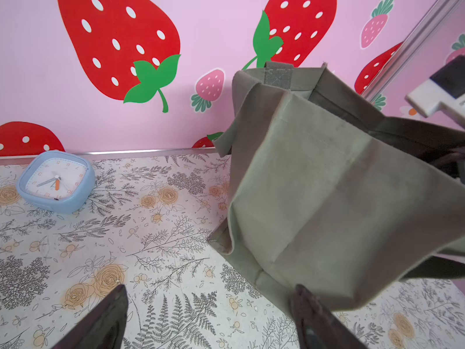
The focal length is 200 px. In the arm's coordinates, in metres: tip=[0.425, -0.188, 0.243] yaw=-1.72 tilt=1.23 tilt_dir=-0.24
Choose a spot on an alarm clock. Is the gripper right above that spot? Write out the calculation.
Alarm clock: pixel (56, 181)
Where the gripper would land: (169, 344)
Error right in the picture ≈ -0.215 m
Error up in the picture ≈ 0.190 m
Picture right, in the arm's axes = (cos(yaw), sin(yaw)) = (cos(-1.72), sin(-1.72)) = (-0.149, -0.989)
Picture up, in the arm's axes = (-sin(yaw), cos(yaw)) = (0.989, -0.149)
Move = error right · picture right + error up · picture up = -0.215 · (-0.149, -0.989) + 0.190 · (0.989, -0.149) = (0.220, 0.184) m
Target = tip + move = (0.425, -0.188) + (0.220, 0.184) = (0.645, -0.004) m
Length of the move = √(0.220² + 0.184²) = 0.287 m
Lined up (within 0.02 m)? 0.287 ≥ 0.02, so no
